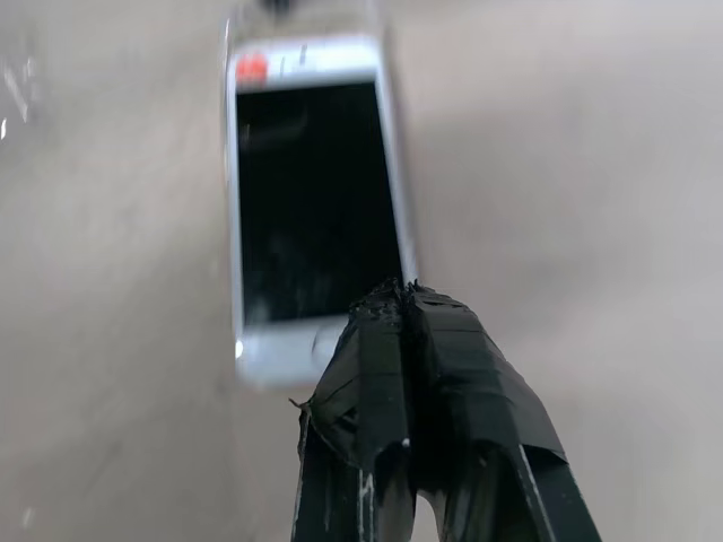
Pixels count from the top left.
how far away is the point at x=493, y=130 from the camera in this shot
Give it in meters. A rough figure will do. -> 0.16
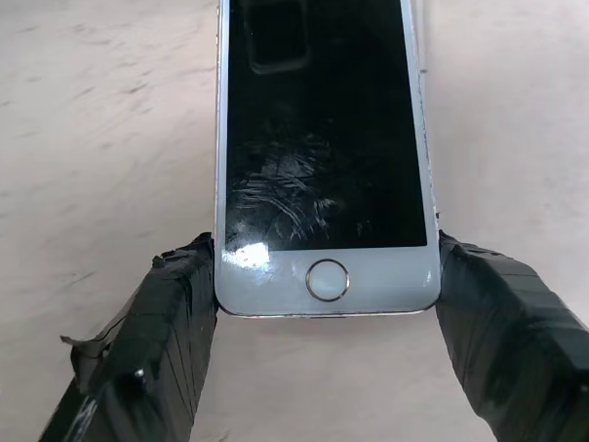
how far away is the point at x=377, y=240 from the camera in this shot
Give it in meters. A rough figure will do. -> 0.09
